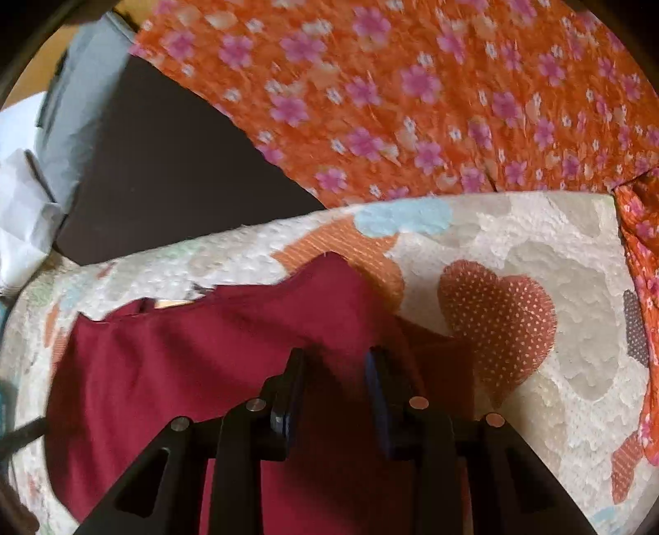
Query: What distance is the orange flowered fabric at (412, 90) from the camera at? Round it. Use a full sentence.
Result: From the lens, the orange flowered fabric at (412, 90) is about 0.15 meters away.
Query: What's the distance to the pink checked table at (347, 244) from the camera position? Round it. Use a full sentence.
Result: This photo doesn't show any pink checked table.
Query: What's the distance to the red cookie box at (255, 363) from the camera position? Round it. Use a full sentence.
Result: I can't find the red cookie box in this picture.
